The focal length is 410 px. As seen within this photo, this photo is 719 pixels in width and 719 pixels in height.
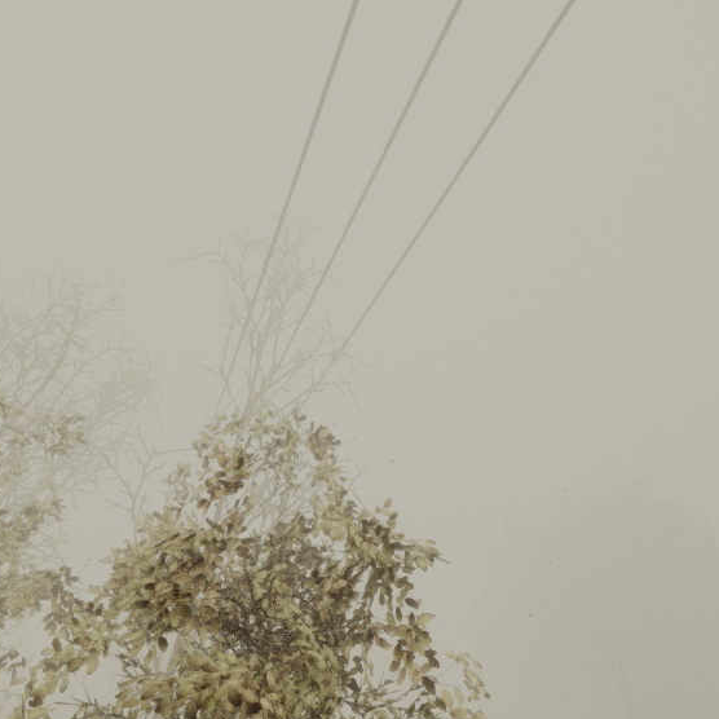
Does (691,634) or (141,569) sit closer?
(141,569)

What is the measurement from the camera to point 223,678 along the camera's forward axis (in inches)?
86.1

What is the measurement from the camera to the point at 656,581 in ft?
84.9

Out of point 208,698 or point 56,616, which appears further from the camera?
point 56,616

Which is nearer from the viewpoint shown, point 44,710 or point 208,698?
point 208,698

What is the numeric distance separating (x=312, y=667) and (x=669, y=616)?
1047 inches

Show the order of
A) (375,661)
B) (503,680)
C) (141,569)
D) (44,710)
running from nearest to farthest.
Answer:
1. (44,710)
2. (141,569)
3. (503,680)
4. (375,661)

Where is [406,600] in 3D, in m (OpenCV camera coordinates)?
(0.32, 1.65, 2.85)

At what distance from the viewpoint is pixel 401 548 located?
292cm

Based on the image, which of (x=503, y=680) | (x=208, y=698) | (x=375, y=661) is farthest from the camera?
(x=375, y=661)

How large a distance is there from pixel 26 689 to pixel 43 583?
2.35 meters

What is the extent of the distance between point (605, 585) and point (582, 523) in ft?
14.9

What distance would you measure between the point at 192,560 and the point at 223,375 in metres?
7.99

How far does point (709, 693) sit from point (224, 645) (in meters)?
30.9

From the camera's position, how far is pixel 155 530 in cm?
382

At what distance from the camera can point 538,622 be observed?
31.4 m

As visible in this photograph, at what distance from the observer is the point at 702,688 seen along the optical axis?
21136mm

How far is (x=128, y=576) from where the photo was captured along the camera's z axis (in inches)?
138

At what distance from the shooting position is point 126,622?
11.5ft
